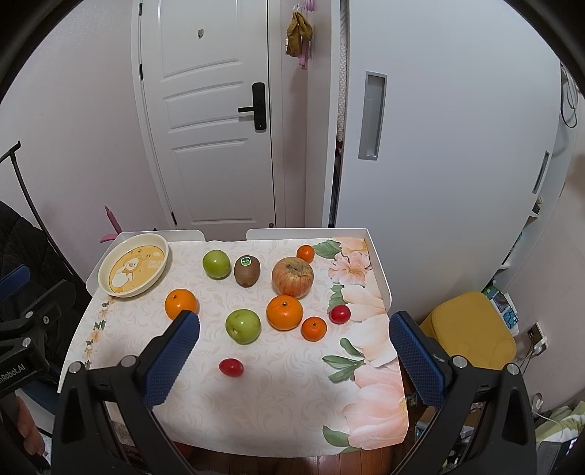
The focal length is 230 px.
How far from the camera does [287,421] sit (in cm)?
23.2

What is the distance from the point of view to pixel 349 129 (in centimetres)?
40.4

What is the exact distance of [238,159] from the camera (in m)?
1.21

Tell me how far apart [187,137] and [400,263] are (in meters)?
1.27

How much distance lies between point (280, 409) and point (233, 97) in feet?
4.22

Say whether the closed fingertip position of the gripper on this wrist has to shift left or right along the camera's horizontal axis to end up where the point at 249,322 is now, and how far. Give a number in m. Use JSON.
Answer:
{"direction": "left", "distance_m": 0.064}

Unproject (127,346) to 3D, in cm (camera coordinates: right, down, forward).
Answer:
(-29.9, 17.6, 29.4)

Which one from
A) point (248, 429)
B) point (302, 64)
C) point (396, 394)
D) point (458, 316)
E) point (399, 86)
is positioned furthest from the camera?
point (458, 316)

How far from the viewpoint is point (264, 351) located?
1.032 ft

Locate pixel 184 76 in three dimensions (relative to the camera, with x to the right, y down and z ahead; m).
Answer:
(-0.590, -0.943, 0.839)

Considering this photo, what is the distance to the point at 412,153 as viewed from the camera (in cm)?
43.2

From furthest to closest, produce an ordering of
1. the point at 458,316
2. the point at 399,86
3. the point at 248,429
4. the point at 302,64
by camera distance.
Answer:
the point at 458,316, the point at 302,64, the point at 399,86, the point at 248,429

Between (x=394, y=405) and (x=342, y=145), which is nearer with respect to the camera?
(x=394, y=405)

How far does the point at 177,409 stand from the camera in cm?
23.0

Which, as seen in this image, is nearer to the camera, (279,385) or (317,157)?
(279,385)

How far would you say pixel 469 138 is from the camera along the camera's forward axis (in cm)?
38.4

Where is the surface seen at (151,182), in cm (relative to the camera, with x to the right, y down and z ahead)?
(-93.5, -44.2, 122.4)

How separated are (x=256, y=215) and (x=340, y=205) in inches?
40.67

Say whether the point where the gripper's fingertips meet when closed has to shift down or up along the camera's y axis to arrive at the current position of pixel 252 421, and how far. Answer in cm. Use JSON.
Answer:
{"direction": "down", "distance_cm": 19.4}

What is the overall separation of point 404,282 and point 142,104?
1.64 metres

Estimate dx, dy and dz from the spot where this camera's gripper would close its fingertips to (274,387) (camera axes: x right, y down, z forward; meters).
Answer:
(-0.027, 0.158, 0.143)

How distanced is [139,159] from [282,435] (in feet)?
4.83

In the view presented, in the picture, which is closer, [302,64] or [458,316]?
[302,64]

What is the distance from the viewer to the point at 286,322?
32.2 centimetres

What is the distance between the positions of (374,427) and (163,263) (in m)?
0.47

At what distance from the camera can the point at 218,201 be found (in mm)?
1401

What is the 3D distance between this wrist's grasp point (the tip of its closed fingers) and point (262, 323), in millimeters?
244
